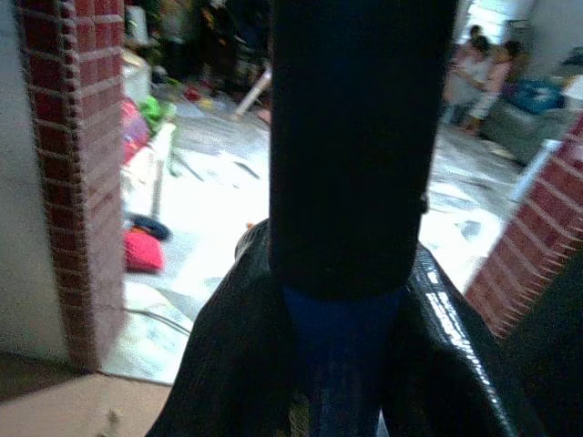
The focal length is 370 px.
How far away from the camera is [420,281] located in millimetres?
64

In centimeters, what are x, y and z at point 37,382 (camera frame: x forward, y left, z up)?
(89.0, 61.0, -40.9)

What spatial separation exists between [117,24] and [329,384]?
30.52 inches

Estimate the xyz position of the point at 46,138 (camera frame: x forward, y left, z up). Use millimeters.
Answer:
(606, 403, 121)

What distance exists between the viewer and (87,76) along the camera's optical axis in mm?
606

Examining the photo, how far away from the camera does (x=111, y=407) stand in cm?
87.7

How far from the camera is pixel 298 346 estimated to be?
62 mm

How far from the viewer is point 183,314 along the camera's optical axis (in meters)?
1.138

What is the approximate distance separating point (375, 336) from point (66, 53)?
0.637 metres

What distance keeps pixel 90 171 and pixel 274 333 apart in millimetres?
731

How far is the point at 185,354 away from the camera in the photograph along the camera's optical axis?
0.062 metres

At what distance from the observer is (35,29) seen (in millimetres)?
517

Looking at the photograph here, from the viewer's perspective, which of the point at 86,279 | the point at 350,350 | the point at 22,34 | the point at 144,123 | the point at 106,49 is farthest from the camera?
the point at 144,123

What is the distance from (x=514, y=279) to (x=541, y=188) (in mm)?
203

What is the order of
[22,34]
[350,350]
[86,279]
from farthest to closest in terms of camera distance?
[86,279] → [22,34] → [350,350]

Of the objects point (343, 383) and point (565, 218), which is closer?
point (343, 383)

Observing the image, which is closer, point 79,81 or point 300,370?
point 300,370

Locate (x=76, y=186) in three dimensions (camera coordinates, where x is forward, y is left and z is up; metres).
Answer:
(0.653, 0.379, 0.047)

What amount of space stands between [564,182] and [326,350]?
864mm

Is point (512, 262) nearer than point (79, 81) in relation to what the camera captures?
No

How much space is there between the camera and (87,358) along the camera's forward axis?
3.003 feet

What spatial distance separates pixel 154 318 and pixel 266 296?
116.4 cm

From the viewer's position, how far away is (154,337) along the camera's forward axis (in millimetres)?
1051
